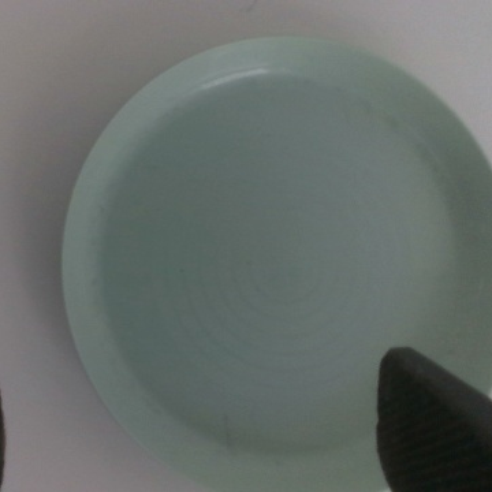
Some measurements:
### Does the extended centerline of the gripper come within 2 centimeters of the mint green bowl at pixel (x=291, y=246)? Write 1 for yes and 0 for no.
0

### How much reach is still needed along the approach axis to get level with the mint green bowl at pixel (x=291, y=246), in cm? Answer in a sentence.
In the gripper's forward direction, the gap from the tips to the mint green bowl at pixel (x=291, y=246) measures 15.3 centimeters.

